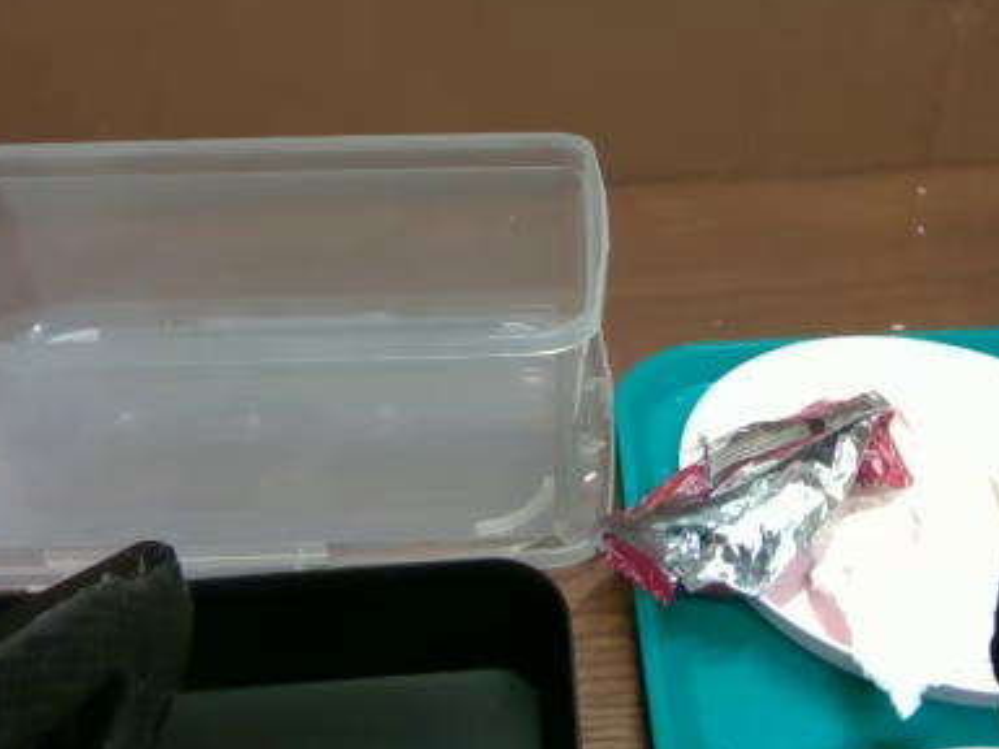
Input: How far is it, along the gripper's heading, from the fingertips to the round pale pink plate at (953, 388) (cm)?
Output: 24.8
Input: Give me the depth of the wrapper. Use cm.
Output: 27.2
Input: Based on this wrist cam shot, is the wrapper left of where the TCP is now?
Output: Nope.
Input: need to line the fingers up with the round pale pink plate, which way, left or right?
Output: right
